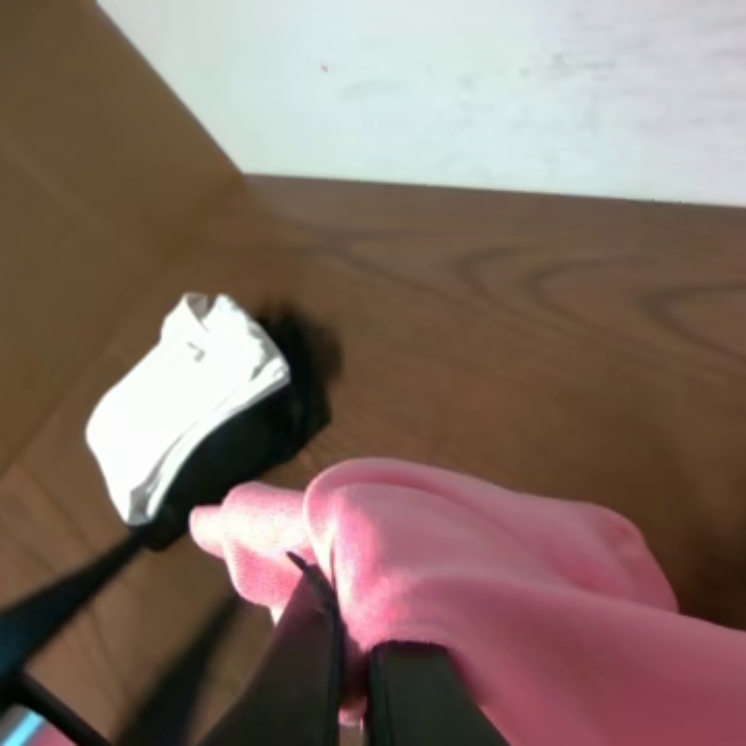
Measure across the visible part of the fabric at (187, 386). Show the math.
True size ≈ 21.9 cm
Endpoints: (101, 470), (253, 323)
Size in pixels = √((253 - 101)² + (470 - 323)²) = 211 px
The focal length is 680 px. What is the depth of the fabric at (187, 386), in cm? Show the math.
Depth = focal length × true size / size in pixels = 680 × 21.9 / 211 = 70.6 cm
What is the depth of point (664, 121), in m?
0.511
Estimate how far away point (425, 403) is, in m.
0.600
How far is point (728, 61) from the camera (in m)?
0.442
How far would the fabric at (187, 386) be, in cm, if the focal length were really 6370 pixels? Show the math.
Depth = focal length × true size / size in pixels = 6370 × 21.9 / 211 = 661.2 cm
